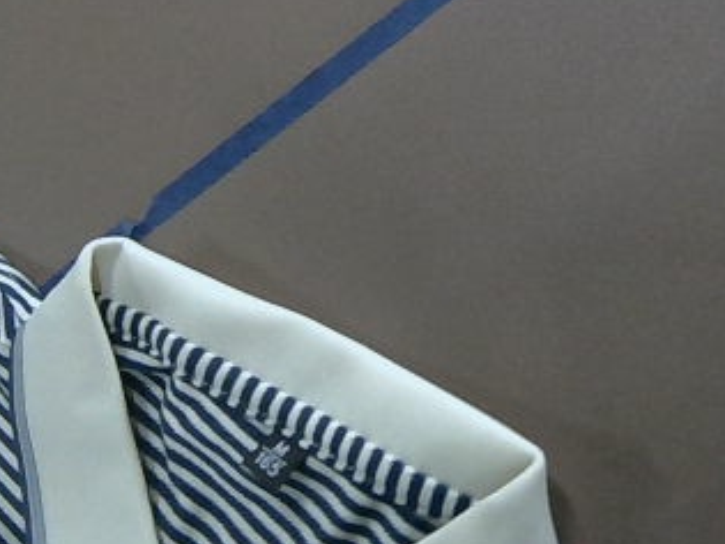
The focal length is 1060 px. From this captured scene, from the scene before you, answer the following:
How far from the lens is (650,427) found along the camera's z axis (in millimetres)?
266

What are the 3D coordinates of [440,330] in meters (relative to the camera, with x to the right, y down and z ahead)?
(0.022, 0.016, 0.297)

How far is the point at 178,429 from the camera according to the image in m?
0.32

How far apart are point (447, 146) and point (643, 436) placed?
0.323 feet

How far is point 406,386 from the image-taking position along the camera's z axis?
28.9cm

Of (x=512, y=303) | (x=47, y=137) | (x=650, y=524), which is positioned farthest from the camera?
(x=47, y=137)

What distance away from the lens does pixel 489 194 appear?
0.30 meters

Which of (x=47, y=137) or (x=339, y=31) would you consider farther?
(x=47, y=137)

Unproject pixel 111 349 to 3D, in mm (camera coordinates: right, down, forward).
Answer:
(-73, 22, 328)

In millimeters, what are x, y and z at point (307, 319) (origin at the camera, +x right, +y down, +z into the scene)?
(-15, 13, 306)

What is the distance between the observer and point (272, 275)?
12.80 inches

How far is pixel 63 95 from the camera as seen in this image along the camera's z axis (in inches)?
14.74

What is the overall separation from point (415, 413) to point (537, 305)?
43 mm

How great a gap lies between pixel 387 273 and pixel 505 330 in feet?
0.13

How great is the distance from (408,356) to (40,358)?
0.12 meters

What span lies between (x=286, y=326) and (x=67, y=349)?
7.3 centimetres

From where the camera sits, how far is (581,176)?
28.5 cm

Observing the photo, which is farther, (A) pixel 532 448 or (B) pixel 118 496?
(B) pixel 118 496

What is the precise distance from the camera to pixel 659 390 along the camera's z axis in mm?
267

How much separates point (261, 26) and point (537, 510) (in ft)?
0.57

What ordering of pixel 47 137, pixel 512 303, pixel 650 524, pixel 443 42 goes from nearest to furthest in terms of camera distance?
1. pixel 650 524
2. pixel 512 303
3. pixel 443 42
4. pixel 47 137

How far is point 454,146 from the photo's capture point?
30.4cm

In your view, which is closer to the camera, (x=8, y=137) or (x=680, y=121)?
(x=680, y=121)
